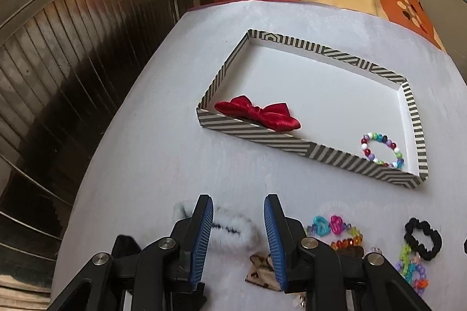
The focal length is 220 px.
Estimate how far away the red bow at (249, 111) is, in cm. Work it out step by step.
Physical size ≈ 10.4 cm
Edge pixels: (215, 105), (297, 120)
Size in pixels = √((297 − 215)² + (120 − 105)²) = 83 px
Distance from the camera = focal length × physical size ÷ size in pixels = 220 × 10.4 ÷ 83 = 27.6 cm
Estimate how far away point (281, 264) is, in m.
0.072
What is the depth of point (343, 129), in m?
0.302
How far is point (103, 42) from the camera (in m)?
0.357
